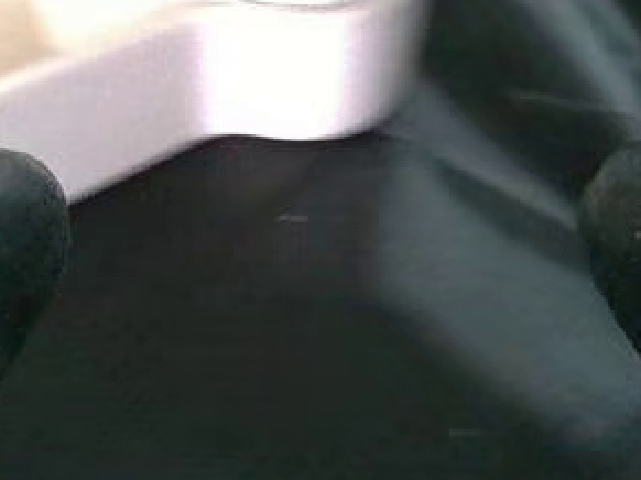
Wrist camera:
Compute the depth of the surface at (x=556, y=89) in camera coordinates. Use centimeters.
22.4 centimeters.
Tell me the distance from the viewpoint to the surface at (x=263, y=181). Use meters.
0.201 meters.
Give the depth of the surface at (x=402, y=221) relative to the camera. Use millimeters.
196 millimeters.
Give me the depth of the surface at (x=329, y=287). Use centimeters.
18.2 centimeters.
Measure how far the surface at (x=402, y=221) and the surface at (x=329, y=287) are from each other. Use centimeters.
2.5 centimeters.
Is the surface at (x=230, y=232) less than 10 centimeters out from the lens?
No.
